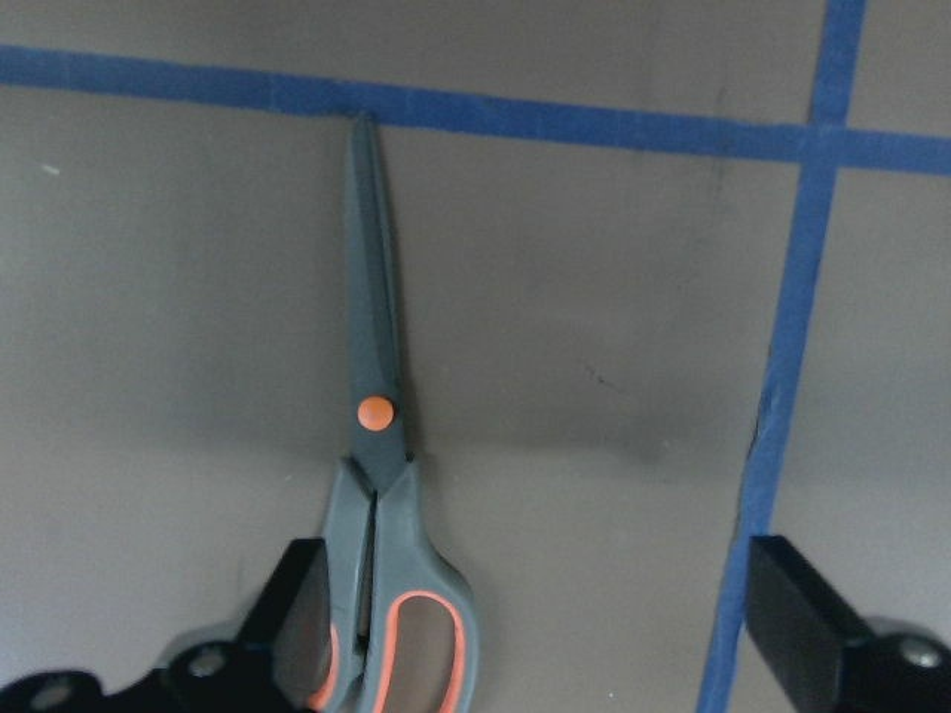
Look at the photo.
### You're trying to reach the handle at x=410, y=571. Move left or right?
left

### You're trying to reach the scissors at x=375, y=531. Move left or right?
left

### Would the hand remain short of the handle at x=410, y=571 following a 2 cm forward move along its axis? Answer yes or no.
yes

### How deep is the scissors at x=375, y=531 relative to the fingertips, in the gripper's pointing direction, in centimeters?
4.4

